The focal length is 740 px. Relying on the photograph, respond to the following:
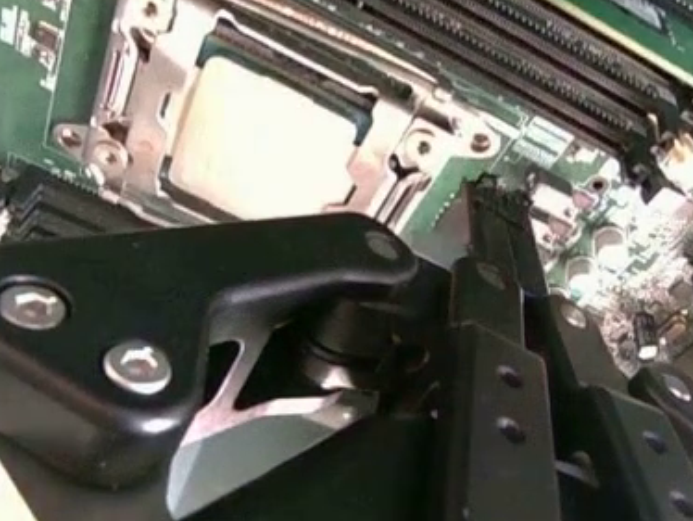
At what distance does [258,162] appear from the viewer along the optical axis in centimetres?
18.8

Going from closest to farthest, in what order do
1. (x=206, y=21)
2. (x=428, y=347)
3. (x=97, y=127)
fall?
(x=428, y=347)
(x=206, y=21)
(x=97, y=127)

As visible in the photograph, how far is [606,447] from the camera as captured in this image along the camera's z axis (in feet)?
0.284

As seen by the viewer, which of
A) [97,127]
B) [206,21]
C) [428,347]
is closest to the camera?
[428,347]

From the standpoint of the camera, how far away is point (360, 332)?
11.1 cm

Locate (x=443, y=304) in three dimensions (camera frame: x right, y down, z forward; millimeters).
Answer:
(16, 7, 117)

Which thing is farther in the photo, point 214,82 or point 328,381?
point 214,82

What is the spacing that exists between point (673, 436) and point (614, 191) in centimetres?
10.4

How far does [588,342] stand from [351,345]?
39 mm

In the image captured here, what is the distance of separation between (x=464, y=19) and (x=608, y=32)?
4.1 cm

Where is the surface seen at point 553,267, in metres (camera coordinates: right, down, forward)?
(0.058, 0.002, 0.201)

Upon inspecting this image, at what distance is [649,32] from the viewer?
0.424ft

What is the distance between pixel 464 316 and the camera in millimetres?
106

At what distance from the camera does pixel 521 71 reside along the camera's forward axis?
0.540 ft

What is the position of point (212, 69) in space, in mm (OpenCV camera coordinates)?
(-30, -44, 173)

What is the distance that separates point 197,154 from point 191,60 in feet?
0.084

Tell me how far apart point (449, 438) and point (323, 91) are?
11.6 centimetres

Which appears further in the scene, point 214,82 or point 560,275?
point 560,275

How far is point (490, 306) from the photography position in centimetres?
11.2

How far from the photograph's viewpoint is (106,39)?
0.184 meters

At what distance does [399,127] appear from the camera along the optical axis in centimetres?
17.4

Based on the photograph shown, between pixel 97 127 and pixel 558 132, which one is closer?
pixel 558 132

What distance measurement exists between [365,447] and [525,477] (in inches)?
0.69
